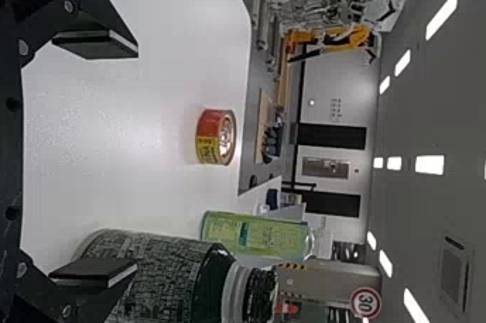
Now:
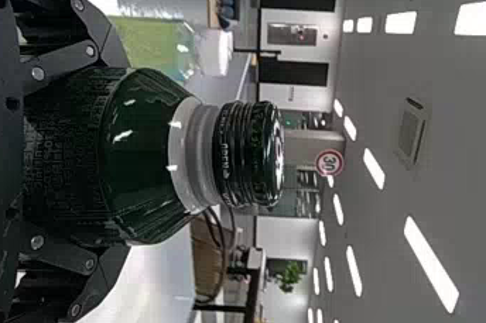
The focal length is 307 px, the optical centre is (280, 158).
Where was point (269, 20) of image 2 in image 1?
[304, 155]
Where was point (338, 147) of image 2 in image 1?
[373, 284]
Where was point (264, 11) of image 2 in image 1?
[301, 148]
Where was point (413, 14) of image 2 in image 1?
[441, 158]
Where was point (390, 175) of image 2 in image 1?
[435, 321]
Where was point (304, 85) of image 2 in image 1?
[337, 215]
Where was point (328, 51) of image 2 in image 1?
[359, 184]
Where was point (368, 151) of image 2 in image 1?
[407, 291]
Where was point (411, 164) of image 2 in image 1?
[460, 311]
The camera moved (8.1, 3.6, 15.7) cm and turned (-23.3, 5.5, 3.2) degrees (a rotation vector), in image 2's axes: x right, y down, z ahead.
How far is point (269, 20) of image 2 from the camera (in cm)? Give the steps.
In image 1: (304, 155)
Lens distortion: small
With the camera's turn undone = (304, 155) rotated by (23.3, -5.5, -3.2) degrees = (271, 22)
Shift in x = 271 - 269 = 2 px, too small to triangulate
Depth: about 1010.6 cm
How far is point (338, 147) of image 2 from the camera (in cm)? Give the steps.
In image 1: (373, 284)
Lens distortion: small
With the camera's turn undone = (373, 284) rotated by (23.3, -5.5, -3.2) degrees = (339, 147)
Shift in x = 339 - 338 = 1 px, too small to triangulate
Depth: about 841.3 cm
